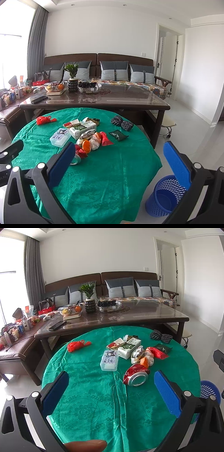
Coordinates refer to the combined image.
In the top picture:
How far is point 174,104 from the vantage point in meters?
2.39

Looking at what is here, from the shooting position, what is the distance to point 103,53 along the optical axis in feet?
6.81

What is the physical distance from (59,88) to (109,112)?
563mm

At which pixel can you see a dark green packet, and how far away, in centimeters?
(118,135), 46.3 centimeters

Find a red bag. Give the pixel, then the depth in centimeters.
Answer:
(44, 119), 51.2 centimeters

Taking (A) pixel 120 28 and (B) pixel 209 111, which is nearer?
(B) pixel 209 111

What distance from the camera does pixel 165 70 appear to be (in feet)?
9.70

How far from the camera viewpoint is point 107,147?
0.41 metres

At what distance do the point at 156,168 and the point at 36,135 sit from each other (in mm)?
567

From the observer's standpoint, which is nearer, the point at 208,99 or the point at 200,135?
the point at 200,135

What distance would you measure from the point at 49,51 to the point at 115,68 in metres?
1.70

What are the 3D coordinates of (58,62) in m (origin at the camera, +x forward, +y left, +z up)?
(2.004, 1.239, 1.138)

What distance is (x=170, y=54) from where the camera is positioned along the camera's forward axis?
2615mm

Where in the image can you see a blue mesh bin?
(166, 195)

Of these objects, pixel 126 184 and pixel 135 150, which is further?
pixel 135 150

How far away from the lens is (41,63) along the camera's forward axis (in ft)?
6.41

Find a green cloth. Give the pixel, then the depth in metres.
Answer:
(110,172), 0.303 metres

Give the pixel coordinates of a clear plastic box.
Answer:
(60, 137)

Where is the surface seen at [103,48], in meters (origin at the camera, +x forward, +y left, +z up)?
(2.069, 0.203, 1.426)

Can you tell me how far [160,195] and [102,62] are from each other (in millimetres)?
2318

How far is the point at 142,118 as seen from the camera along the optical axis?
1.22 m

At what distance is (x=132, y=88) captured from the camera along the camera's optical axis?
4.175 feet

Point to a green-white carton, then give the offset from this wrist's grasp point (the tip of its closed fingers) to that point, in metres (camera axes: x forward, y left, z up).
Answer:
[83, 129], offset (0.319, 0.136, -0.036)
